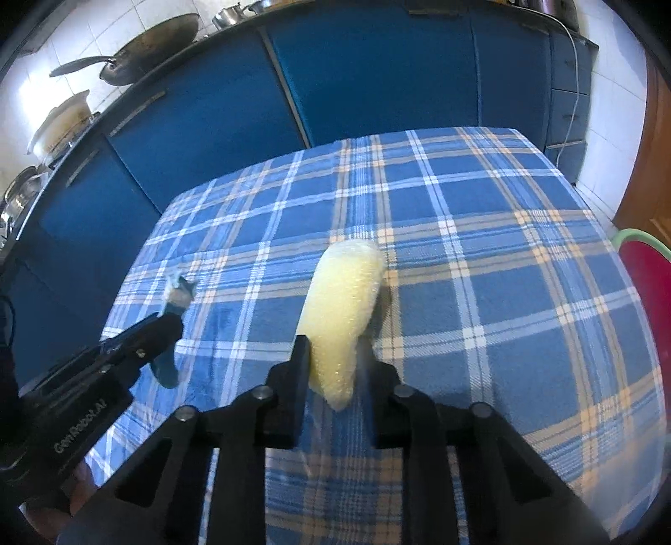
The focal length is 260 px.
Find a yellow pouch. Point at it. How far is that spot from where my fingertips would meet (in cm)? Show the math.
Where the fingertips would meet: at (334, 348), depth: about 12.9 cm
Yellow pouch: at (346, 302), depth: about 12.3 cm
Forward = object depth - fingertip depth = 12.3 - 12.9 = -0.6 cm
Right of the fingertips: about 0.6 cm
Down from the fingertips: about -2.5 cm
Straight-line distance = sqrt(forward^2 + right^2 + down^2) = sqrt((-0.6)^2 + 0.6^2 + (-2.5)^2) = 2.6 cm
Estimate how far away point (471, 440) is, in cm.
5.7
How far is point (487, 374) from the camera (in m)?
0.11
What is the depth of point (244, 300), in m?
0.19
